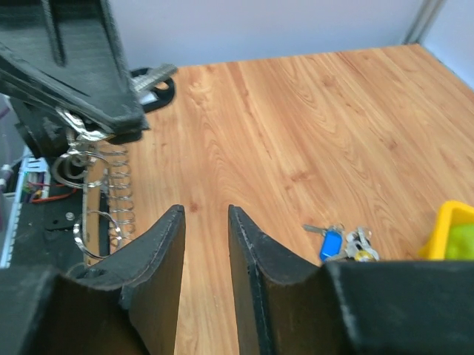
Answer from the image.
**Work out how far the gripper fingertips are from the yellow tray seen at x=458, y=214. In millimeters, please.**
About 379 millimetres

